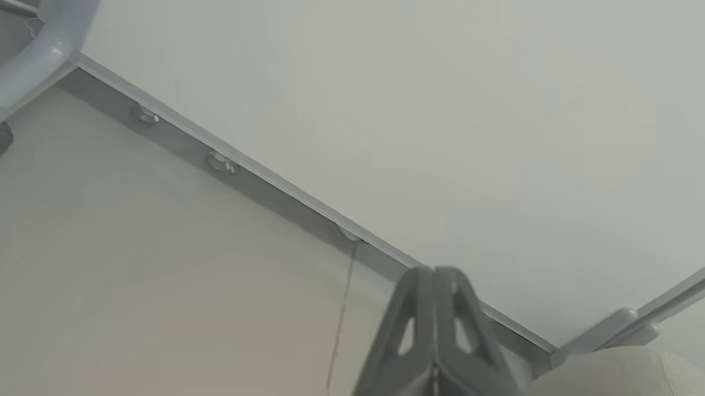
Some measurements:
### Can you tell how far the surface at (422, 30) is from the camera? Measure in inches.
26.6

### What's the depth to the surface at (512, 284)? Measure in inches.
36.0

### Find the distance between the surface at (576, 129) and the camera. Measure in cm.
72.3

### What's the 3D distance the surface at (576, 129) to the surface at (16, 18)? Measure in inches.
31.8

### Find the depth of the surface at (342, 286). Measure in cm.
86.5

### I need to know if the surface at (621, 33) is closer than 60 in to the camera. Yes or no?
Yes

